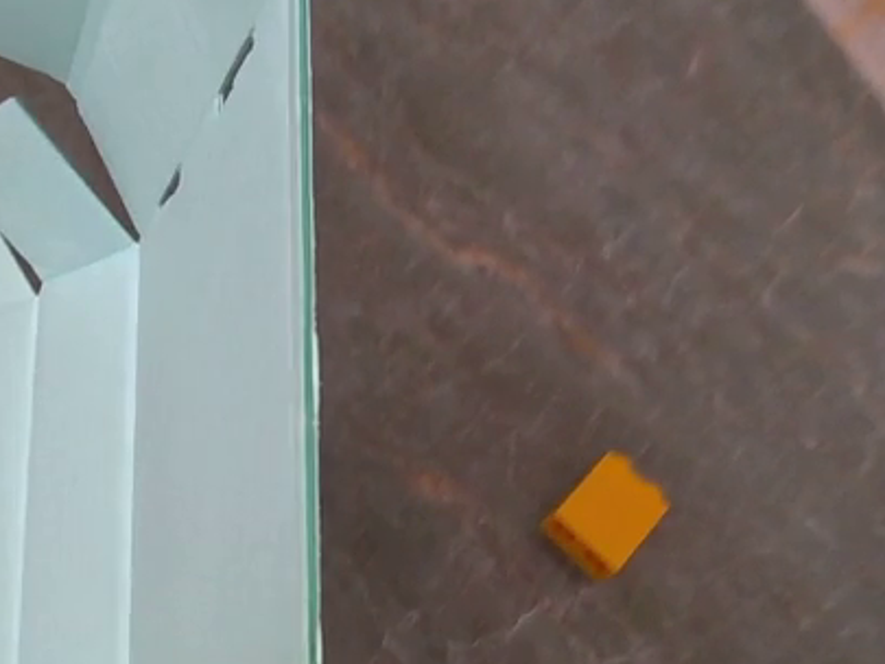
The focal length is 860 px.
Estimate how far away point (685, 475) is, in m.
0.358
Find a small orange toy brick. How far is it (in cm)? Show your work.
Pixel: (610, 514)
Edges: (570, 558), (644, 477)
Span in pixels = √((644 − 570)² + (558 − 477)²) = 110 px
Real span ≈ 4.4 cm
Depth = focal length × real span / span in pixels = 860 × 4.4 / 110 = 34.4 cm
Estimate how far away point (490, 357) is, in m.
0.365
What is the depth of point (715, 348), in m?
0.385
